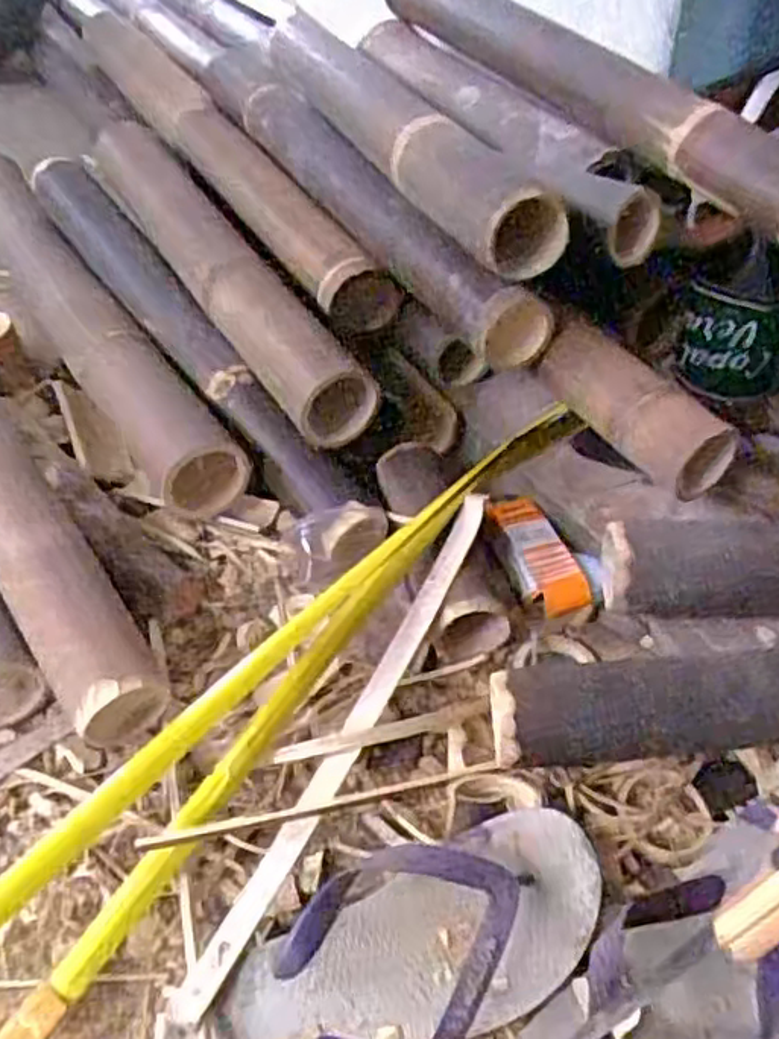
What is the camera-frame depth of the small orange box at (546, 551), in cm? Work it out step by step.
Edge pixels: (506, 497), (570, 615)
Actual span across the view ≈ 11.0 cm
Span in pixels = √((570 - 506)² + (615 - 497)²) = 134 px
Focal length ≈ 900 px
Distance from the camera = focal length · actual span / span in pixels = 900 · 11.0 / 134 = 73.9 cm
